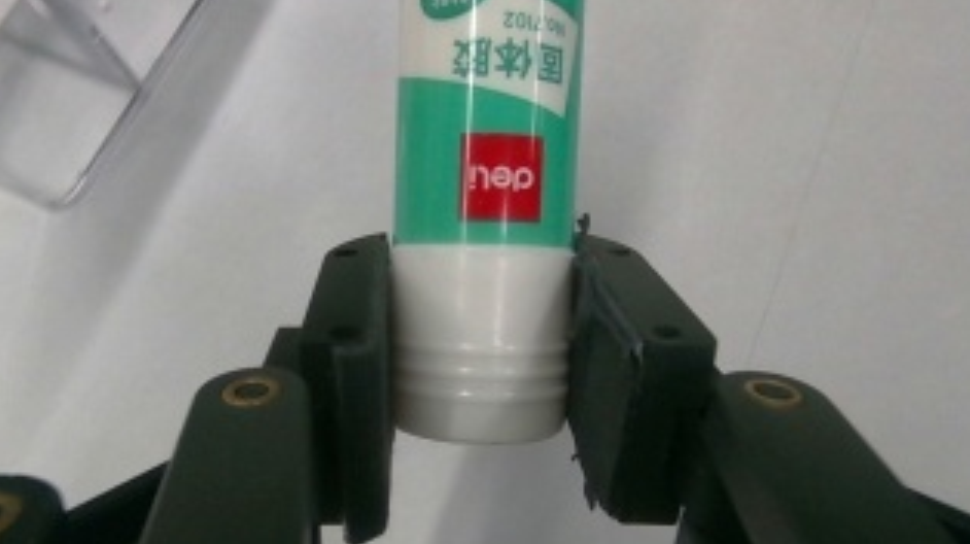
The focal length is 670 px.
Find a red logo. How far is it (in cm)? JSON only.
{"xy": [498, 156], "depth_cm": 8.3}
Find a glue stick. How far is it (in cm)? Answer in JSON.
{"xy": [489, 35], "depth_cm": 8.2}
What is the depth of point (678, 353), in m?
0.076
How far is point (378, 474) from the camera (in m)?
0.081
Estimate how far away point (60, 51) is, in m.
0.201
